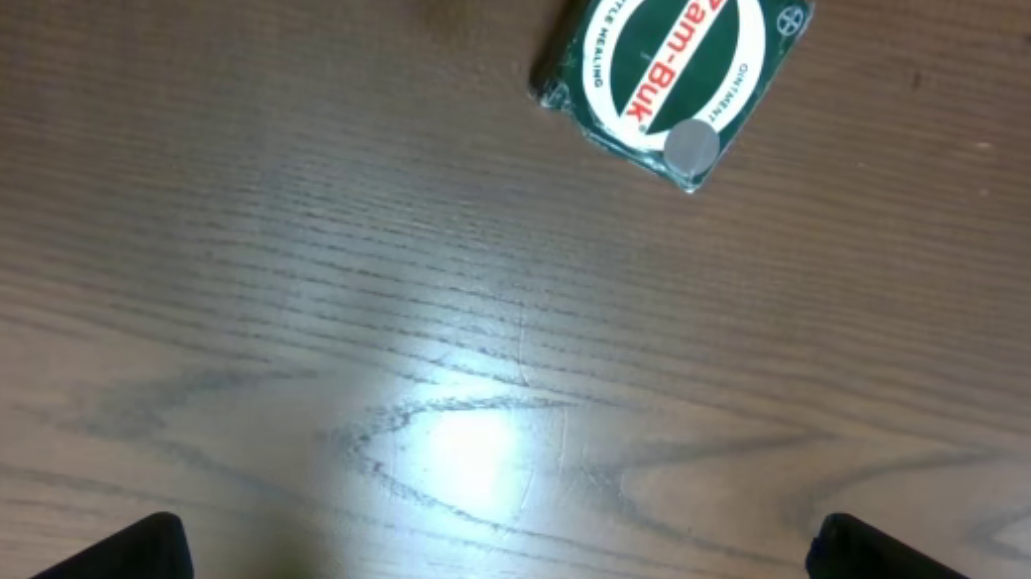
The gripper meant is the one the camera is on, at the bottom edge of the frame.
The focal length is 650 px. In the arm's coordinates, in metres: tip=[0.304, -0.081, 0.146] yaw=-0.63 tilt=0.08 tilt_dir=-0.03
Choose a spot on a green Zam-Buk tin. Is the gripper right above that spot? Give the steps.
Green Zam-Buk tin: pixel (669, 58)
Where the gripper would land: (467, 243)
Offset right in the picture ≈ 0.060 m
Offset up in the picture ≈ 0.066 m
Picture right, in the arm's axes = (cos(yaw), sin(yaw)) = (cos(-0.63), sin(-0.63)) = (0.808, -0.589)
Picture up, in the arm's axes = (-sin(yaw), cos(yaw)) = (0.589, 0.808)
Move = offset right · picture right + offset up · picture up = 0.060 · (0.808, -0.589) + 0.066 · (0.589, 0.808) = (0.087, 0.018) m
Target = tip + move = (0.304, -0.081) + (0.087, 0.018) = (0.391, -0.063) m
Distance to move = √(0.087² + 0.018²) = 0.089 m
Lined up (within 0.02 m)? 0.089 ≥ 0.02, so no
